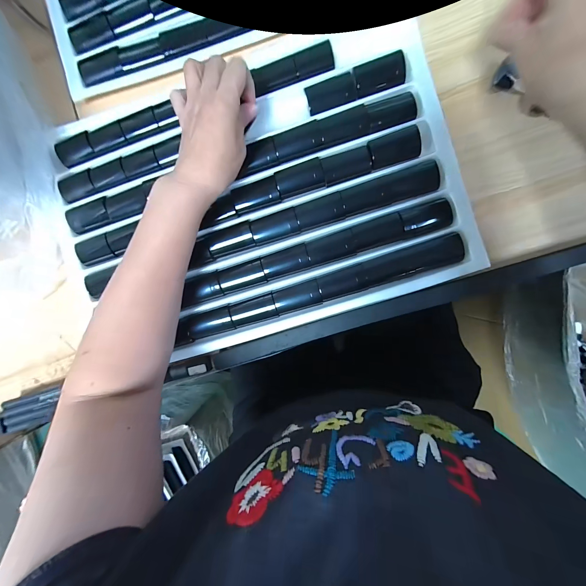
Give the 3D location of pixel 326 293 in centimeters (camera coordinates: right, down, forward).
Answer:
(4.1, 0.1, 31.1)

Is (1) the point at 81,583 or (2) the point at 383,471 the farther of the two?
(2) the point at 383,471

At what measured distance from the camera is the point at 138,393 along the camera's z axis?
25.0 centimetres

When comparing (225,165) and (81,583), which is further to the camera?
(225,165)

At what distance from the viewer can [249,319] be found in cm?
32.2

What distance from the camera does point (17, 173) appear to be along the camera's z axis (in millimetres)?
295

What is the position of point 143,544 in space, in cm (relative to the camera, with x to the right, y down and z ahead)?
(-9.6, 16.2, 16.3)

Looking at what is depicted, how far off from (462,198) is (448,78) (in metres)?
0.166

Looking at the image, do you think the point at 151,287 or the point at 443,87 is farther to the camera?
the point at 443,87

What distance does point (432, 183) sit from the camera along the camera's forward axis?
0.979ft

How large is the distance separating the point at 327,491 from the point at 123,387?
0.660 ft

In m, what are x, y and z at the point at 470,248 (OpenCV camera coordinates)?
(0.206, -0.052, 0.293)

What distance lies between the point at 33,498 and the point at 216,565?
14.3 centimetres

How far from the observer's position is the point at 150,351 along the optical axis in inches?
10.24

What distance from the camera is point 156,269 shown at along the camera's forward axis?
0.253 metres

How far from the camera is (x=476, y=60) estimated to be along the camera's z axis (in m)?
0.302

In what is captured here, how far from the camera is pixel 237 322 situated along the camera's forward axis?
0.321 m

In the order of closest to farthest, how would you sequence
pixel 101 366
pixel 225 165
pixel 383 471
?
pixel 383 471 → pixel 101 366 → pixel 225 165

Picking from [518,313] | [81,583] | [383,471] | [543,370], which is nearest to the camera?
[81,583]

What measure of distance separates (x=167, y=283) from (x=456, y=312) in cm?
69.9

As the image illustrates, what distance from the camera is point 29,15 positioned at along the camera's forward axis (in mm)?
354

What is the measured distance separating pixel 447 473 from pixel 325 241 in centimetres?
24.2

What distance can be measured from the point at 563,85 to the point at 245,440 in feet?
1.387
